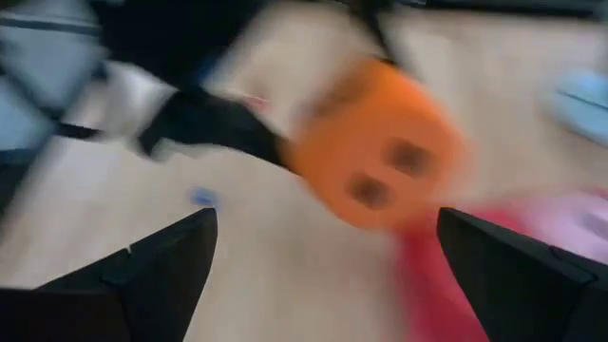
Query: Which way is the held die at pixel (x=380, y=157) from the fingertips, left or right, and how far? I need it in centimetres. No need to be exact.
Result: Close to 3cm to the right.
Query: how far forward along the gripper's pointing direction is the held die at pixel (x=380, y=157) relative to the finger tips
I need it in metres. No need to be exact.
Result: Approximately 0.06m.
